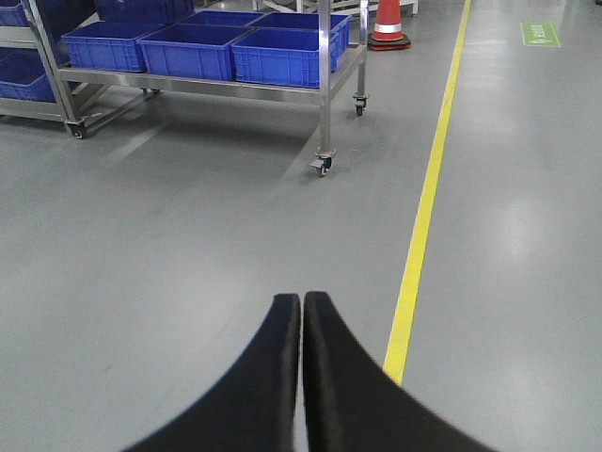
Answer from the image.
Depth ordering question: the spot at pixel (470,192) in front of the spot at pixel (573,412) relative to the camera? no
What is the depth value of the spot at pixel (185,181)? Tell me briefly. The distance from the camera to the spot at pixel (185,181) is 2.17 m.
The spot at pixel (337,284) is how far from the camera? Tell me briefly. The distance between the lens and the spot at pixel (337,284) is 1.56 m.
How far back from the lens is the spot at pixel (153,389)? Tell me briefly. The range from the camera to the spot at pixel (153,389) is 1.26 m.
